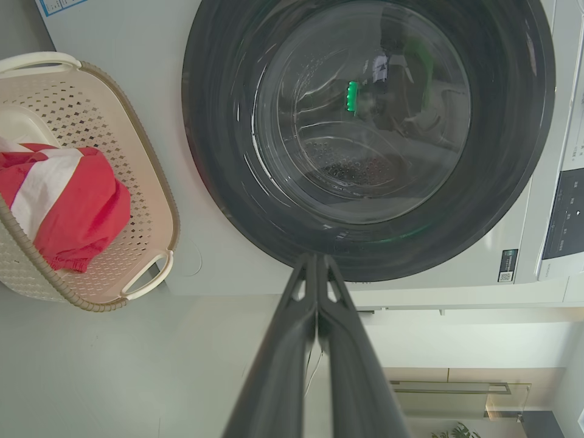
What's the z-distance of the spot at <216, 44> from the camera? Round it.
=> approx. 14 in
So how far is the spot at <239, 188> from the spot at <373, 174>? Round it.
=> approx. 8 in
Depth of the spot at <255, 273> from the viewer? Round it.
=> approx. 21 in
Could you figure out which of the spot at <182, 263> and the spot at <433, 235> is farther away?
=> the spot at <182, 263>
